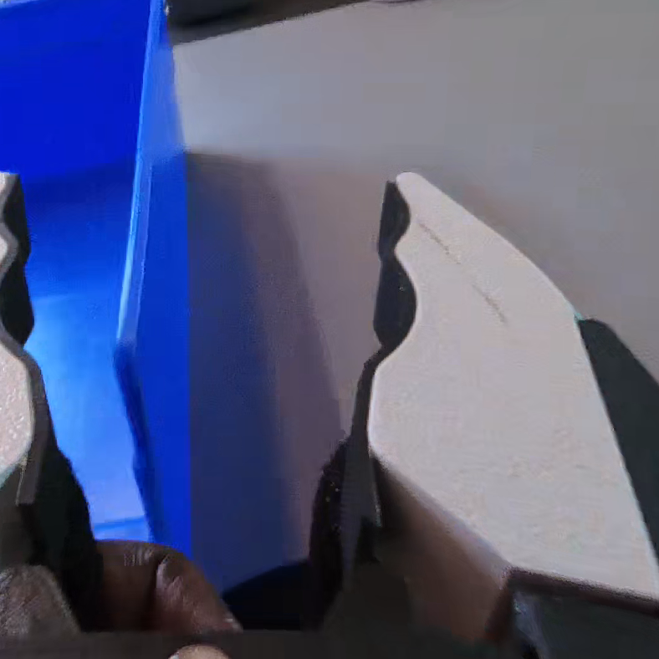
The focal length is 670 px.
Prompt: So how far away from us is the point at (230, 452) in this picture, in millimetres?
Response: I'd estimate 227 millimetres.

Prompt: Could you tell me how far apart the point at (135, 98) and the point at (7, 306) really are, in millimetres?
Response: About 303 millimetres, straight-line.

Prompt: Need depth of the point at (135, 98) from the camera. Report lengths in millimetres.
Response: The camera is 356 millimetres from the point at (135, 98).

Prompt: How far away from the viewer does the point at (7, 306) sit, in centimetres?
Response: About 9.0 centimetres.

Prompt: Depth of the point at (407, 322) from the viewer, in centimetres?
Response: Looks like 9.7 centimetres.

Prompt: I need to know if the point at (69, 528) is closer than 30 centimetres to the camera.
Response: yep

